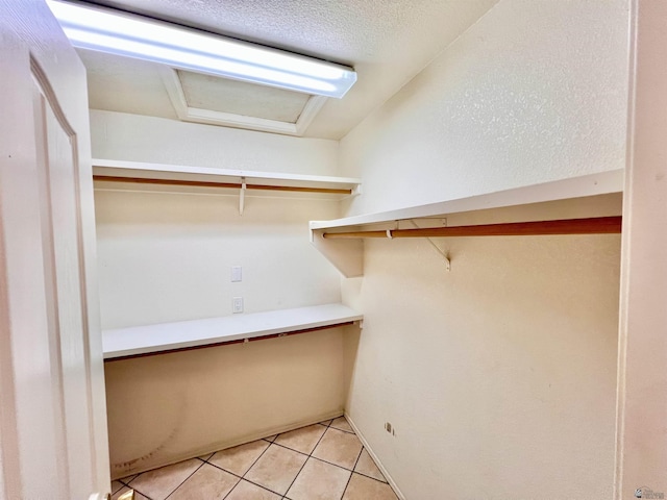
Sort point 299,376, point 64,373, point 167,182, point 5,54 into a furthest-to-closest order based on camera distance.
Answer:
point 299,376
point 167,182
point 64,373
point 5,54

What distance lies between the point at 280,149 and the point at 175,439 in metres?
2.13

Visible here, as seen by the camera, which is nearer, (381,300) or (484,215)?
(484,215)

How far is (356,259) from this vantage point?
6.34 feet

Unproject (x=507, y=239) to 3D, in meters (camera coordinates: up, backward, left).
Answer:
(0.04, -0.93, -0.59)

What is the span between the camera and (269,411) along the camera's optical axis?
6.72ft

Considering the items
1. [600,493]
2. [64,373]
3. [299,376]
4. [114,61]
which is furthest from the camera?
[299,376]

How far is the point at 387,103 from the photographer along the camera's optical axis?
157 cm

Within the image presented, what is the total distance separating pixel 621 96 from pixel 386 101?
3.70 ft

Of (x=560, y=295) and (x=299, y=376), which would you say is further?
(x=299, y=376)

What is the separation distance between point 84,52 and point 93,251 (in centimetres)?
101

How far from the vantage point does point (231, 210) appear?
1.92 m

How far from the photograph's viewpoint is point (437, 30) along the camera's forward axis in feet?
3.47

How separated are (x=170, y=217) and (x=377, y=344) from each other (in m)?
1.59

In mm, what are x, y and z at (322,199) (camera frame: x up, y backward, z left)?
(401, -2154, 87)

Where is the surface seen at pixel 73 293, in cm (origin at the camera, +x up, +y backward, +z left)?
(-9, -59, 57)

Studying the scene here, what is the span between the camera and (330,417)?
7.32ft

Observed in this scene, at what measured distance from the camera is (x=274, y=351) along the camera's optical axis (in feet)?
6.73

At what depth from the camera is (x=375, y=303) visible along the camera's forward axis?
5.85 ft

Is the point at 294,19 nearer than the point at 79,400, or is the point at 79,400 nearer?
the point at 79,400

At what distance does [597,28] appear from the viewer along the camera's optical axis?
27.1 inches

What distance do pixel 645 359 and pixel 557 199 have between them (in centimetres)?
29

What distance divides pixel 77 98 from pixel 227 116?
1192mm
